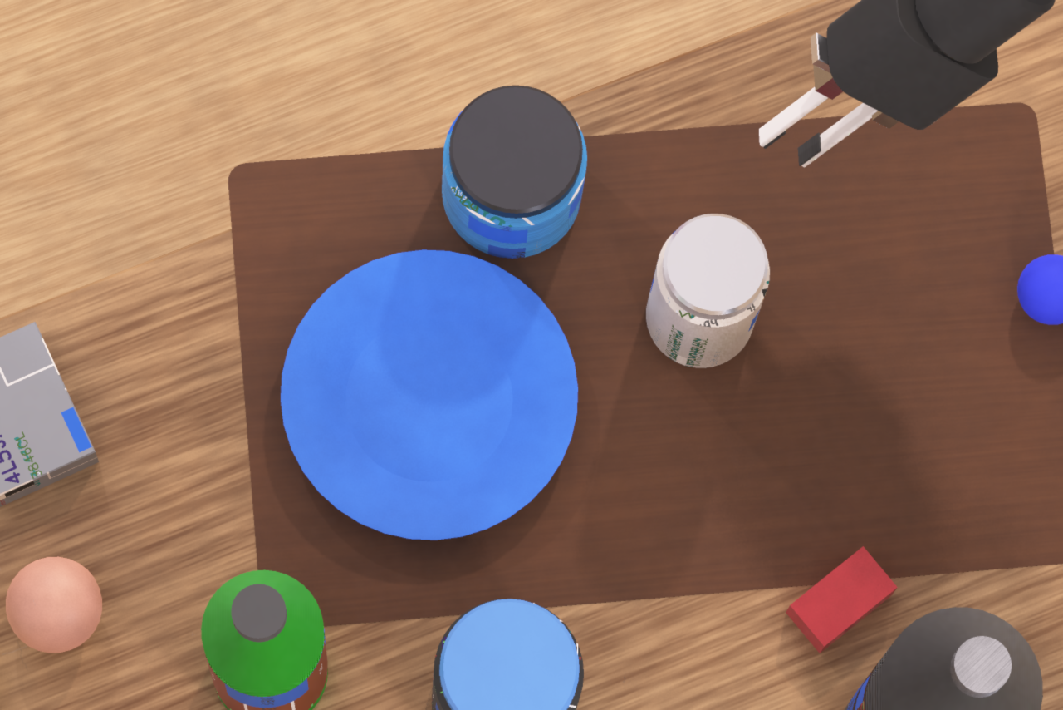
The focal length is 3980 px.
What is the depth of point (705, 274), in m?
2.305
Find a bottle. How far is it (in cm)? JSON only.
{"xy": [954, 667], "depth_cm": 207.2}
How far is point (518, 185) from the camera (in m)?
2.346
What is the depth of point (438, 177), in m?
2.448
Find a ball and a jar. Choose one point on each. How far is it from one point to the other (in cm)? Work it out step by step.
Ball: pixel (54, 604), depth ≈ 232.2 cm
Jar: pixel (513, 171), depth ≈ 234.8 cm
Gap across the image ≈ 36.9 cm
Depth gap = 234.8 - 232.2 = 2.6 cm
Distance = √(gap across the image² + depth gap²) = √(36.9² + 2.6²) = 37.0 cm
